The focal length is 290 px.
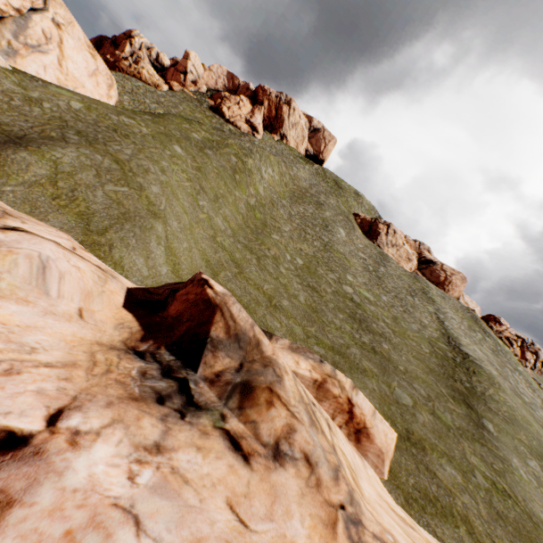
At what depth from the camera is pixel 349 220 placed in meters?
54.0

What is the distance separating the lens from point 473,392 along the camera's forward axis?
21417mm

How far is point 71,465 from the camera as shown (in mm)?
3987

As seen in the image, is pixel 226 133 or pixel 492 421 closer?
pixel 492 421

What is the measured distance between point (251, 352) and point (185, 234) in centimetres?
918

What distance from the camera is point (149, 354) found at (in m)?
7.99

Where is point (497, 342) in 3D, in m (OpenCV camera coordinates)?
(31.90, 9.99, 40.24)

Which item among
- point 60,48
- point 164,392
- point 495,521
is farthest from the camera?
point 60,48

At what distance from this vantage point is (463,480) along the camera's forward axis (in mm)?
12755

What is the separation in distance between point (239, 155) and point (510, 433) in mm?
34649

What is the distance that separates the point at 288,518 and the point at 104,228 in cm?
1165

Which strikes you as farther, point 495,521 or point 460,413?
point 460,413

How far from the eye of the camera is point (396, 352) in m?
21.7

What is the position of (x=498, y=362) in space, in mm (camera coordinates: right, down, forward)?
(26447, 10530, 33259)

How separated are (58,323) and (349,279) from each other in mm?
27689

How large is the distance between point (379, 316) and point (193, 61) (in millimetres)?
72313

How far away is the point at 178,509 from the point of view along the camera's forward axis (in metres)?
4.15

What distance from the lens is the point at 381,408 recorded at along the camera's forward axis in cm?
1493

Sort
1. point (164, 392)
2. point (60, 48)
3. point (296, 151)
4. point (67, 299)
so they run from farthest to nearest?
point (296, 151) → point (60, 48) → point (67, 299) → point (164, 392)

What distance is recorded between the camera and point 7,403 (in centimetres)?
450

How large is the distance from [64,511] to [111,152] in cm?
1675

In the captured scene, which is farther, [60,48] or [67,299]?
[60,48]

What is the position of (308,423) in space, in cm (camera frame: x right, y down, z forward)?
(97, 391, 743)
